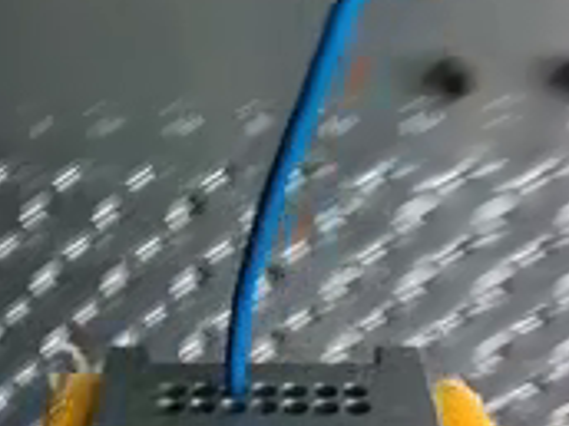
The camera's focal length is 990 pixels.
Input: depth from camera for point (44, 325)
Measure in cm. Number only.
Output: 27.6
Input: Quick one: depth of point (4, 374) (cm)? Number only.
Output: 28.3
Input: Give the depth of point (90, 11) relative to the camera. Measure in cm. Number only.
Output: 24.5
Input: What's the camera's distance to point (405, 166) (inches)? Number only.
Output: 9.9
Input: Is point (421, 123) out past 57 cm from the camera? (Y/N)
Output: N
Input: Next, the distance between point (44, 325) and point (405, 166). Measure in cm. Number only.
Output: 10.9
